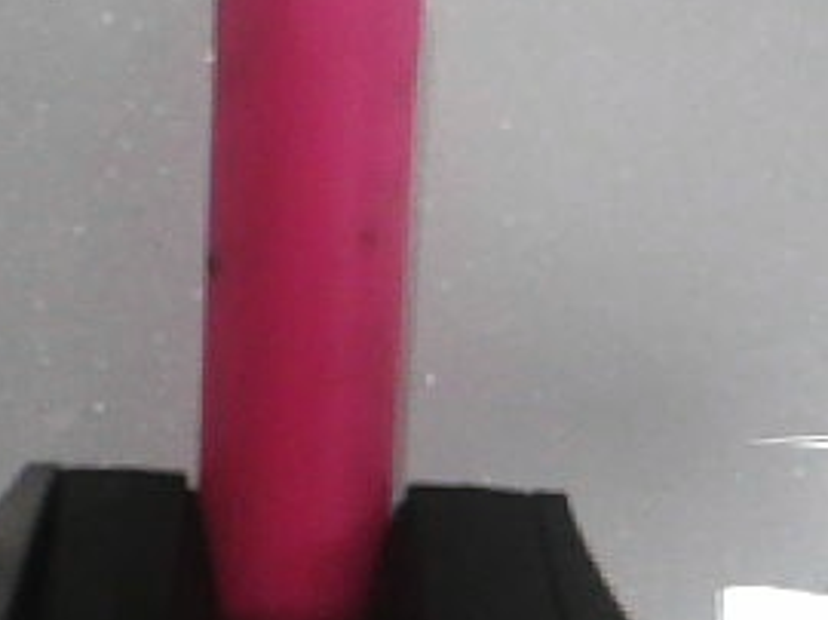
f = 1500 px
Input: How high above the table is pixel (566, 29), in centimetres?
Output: 0.0 cm
